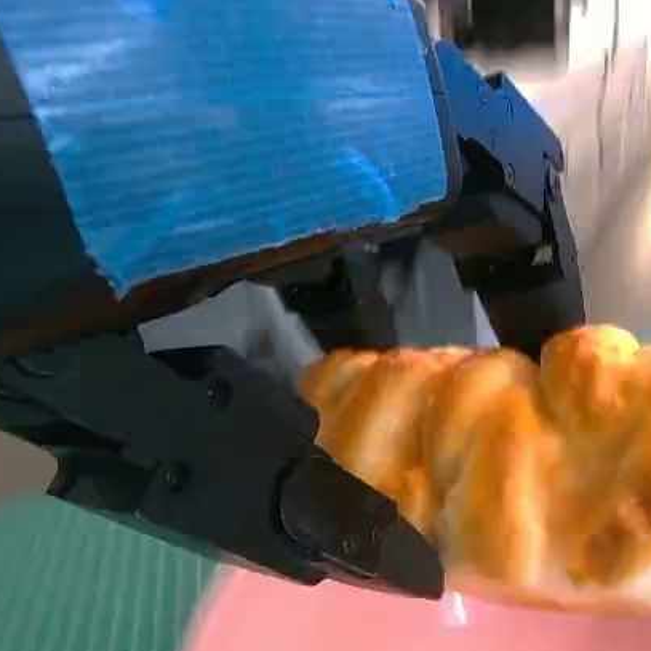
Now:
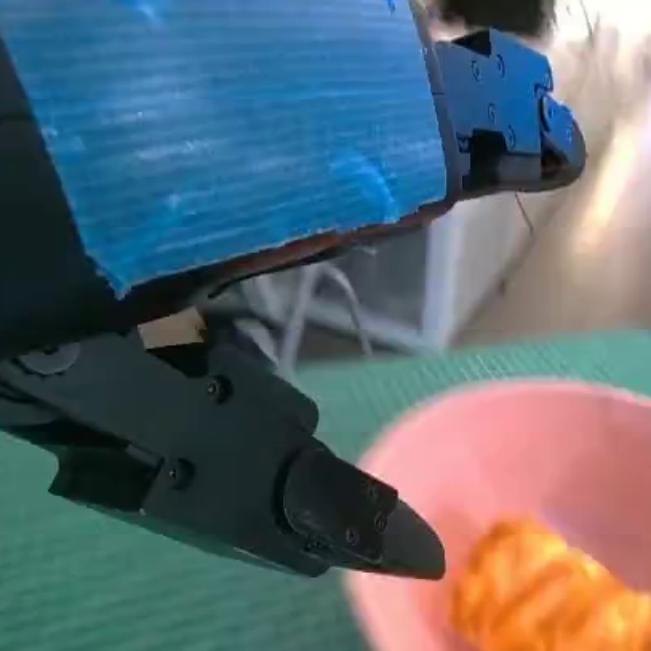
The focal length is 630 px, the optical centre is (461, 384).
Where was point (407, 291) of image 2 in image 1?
[457, 337]
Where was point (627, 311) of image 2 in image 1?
out of view
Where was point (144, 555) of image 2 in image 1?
out of view
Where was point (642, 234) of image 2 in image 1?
out of view
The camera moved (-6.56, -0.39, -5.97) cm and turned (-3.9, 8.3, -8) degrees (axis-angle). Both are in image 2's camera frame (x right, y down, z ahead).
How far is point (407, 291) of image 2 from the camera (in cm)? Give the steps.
Same point in image 1: (457, 337)
Lens distortion: small
With the camera's turn undone = (457, 337) rotated by (3.9, -8.3, 8) degrees = (375, 286)
Parallax in x = 375 - 407 = -32 px
Pixels from centre = 375 - 461 = -86 px
Depth = (focal length * move right - pixels from centre * move ahead) / parallax = (630 * (-6.56) - (-86) * (-5.97)) / (-32) = (-4132.8 - 513.42) / (-32) = -4646.22 / (-32) = 145.2 cm
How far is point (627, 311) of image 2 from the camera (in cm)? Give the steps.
Same point in image 1: out of view, so can't triangulate
Estimated depth: about 174.1 cm
